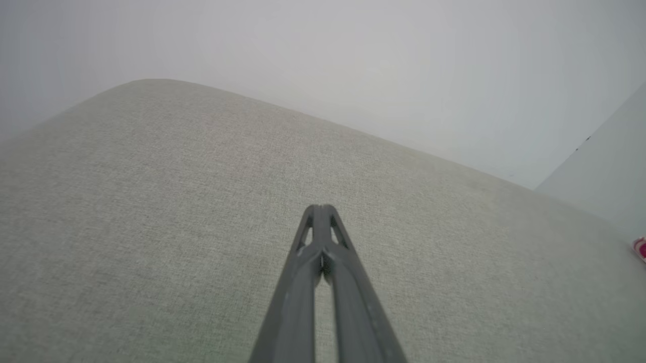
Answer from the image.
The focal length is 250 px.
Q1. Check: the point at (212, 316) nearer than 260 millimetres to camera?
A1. Yes.

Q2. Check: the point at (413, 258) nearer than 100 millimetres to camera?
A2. No.

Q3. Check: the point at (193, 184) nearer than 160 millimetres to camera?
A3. No.

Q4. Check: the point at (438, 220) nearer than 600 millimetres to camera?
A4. Yes.

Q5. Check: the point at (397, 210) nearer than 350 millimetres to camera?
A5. Yes.

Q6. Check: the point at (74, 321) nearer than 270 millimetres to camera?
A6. Yes.

